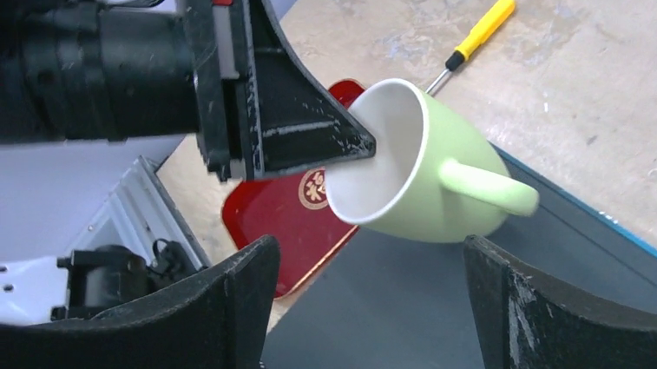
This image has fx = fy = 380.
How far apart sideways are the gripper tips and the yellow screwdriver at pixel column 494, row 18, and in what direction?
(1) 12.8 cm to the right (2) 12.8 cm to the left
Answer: 1
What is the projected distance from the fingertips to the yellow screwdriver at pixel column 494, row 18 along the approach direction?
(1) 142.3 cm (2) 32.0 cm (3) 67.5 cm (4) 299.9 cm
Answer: 2
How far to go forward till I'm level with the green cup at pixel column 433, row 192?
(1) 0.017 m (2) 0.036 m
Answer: 2
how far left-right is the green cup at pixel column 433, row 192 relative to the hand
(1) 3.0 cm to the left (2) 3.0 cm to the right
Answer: 2
